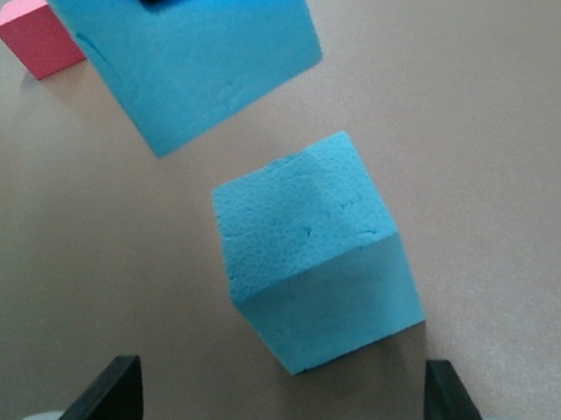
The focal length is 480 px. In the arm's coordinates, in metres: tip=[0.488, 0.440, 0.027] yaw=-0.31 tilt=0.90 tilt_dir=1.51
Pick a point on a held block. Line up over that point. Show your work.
Held block: pixel (167, 18)
Spot straight below the gripper: (320, 404)
Error right in the image ≈ 0.010 m (measured in the arm's xy plane; from this camera angle, the point appears left of the landing spot)
Error up in the image ≈ 0.039 m
Image right, in the arm's axes = (cos(yaw), sin(yaw)) = (cos(-0.31), sin(-0.31)) = (0.952, -0.305)
Image up, in the arm's axes = (-sin(yaw), cos(yaw)) = (0.305, 0.952)
Move = error right · image right + error up · image up = 0.010 · (0.952, -0.305) + 0.039 · (0.305, 0.952) = (0.021, 0.034) m
New position = tip + move = (0.488, 0.440) + (0.021, 0.034) = (0.509, 0.474) m
Length of the move = √(0.021² + 0.034²) = 0.040 m
Already lined up (within 0.02 m)? 0.040 ≥ 0.02, so no
